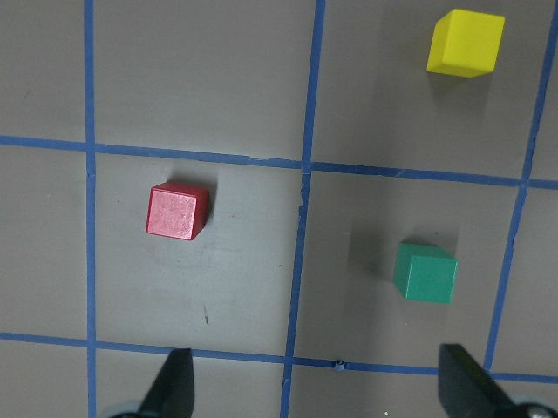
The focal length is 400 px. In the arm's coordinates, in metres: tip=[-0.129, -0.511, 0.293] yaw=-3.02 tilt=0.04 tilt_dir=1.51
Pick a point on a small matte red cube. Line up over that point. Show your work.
Small matte red cube: pixel (177, 212)
Where the gripper would land: (296, 221)
Gap right in the image ~ -0.120 m
Gap up in the image ~ 0.021 m
Image right, in the arm's axes = (cos(yaw), sin(yaw)) = (cos(-3.02), sin(-3.02)) = (-0.993, -0.121)
Image up, in the arm's axes = (-sin(yaw), cos(yaw)) = (0.121, -0.993)
Move = gap right * image right + gap up * image up = -0.120 * (-0.993, -0.121) + 0.021 * (0.121, -0.993) = (0.122, -0.006) m
Goal = tip + move = (-0.129, -0.511) + (0.122, -0.006) = (-0.007, -0.517) m
Distance to move = sqrt(0.122**2 + (-0.006)**2) = 0.122 m
Already lined up (within 0.02 m)? 0.122 >= 0.02, so no
